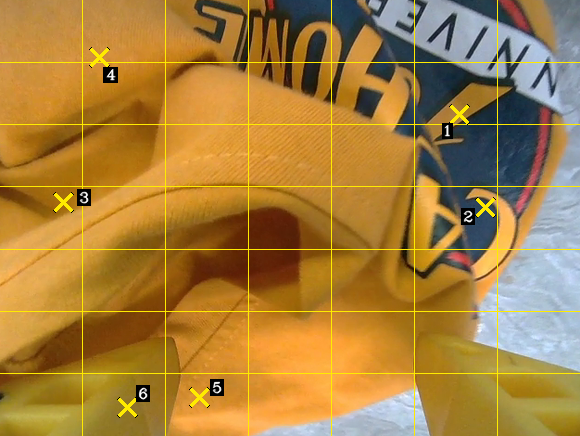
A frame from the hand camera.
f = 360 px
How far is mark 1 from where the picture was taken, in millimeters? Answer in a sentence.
The depth is 141 millimeters.
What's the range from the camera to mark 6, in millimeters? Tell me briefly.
68 millimeters or so.
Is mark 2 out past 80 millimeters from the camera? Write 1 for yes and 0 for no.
1
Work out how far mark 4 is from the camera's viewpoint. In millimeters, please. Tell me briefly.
Approximately 87 millimeters.
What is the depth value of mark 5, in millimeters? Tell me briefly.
125 millimeters, roughly.
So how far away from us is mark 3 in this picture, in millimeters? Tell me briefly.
113 millimeters, roughly.
